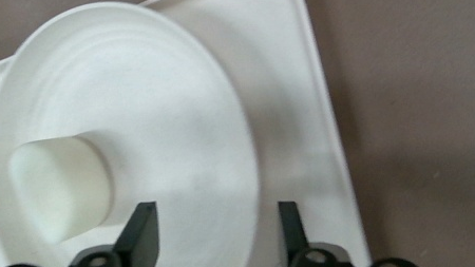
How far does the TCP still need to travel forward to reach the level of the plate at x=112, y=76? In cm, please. Estimated 10.7cm.
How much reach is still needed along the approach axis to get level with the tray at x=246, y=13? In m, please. Around 0.072m forward.
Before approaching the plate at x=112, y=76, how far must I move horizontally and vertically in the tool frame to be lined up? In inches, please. Move the gripper 2.9in left and 1.8in up.
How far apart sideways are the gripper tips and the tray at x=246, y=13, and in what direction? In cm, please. My estimate is 1.3cm right.
